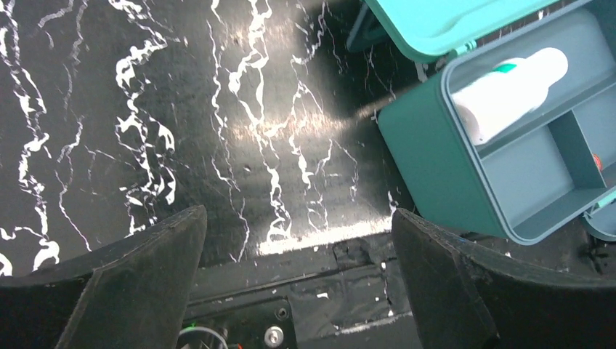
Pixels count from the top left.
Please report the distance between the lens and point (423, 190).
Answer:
13 inches.
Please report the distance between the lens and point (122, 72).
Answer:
12 inches.
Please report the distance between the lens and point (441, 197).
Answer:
12 inches.
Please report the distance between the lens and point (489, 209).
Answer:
10 inches.
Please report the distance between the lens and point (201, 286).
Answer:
13 inches.
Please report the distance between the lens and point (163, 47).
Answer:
12 inches.
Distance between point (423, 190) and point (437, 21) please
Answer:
6 inches.
